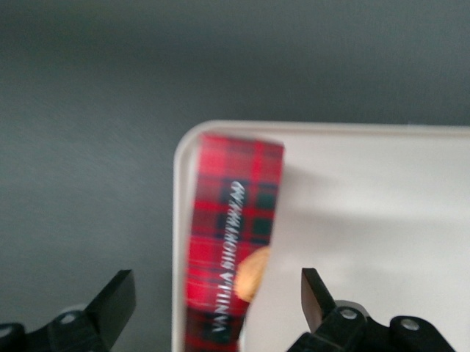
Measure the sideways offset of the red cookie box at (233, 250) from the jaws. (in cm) right: 1.1
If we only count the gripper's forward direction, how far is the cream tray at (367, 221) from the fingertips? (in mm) 77
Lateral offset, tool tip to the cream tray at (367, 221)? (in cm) right: 12.3
